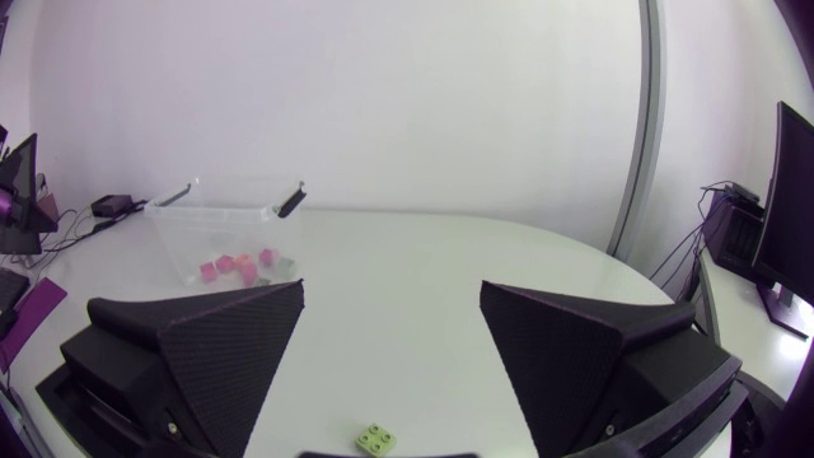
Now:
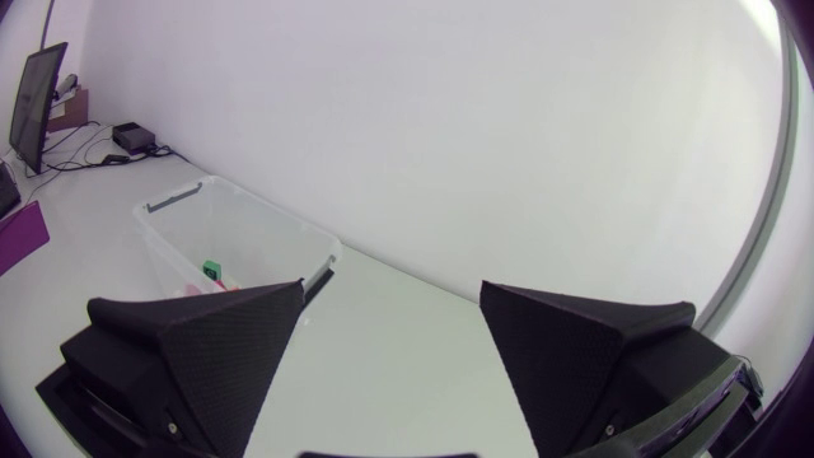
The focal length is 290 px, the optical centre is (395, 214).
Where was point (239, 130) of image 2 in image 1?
[201, 156]
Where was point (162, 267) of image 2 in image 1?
[172, 248]
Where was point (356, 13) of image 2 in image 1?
[262, 31]
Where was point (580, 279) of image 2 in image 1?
[516, 159]
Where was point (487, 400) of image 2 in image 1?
[470, 269]
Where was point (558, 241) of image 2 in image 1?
[479, 134]
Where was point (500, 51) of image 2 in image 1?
[372, 15]
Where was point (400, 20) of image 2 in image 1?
[294, 24]
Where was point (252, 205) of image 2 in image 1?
[229, 182]
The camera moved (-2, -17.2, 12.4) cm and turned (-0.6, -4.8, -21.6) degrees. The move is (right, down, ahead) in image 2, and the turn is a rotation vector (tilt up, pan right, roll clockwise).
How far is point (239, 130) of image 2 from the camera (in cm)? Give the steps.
In image 1: (201, 156)
Lens distortion: too large to triangulate
Estimated depth ~ 69.7 cm
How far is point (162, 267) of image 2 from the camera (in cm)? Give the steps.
In image 1: (172, 248)
Lens distortion: too large to triangulate
Estimated depth ~ 32.7 cm
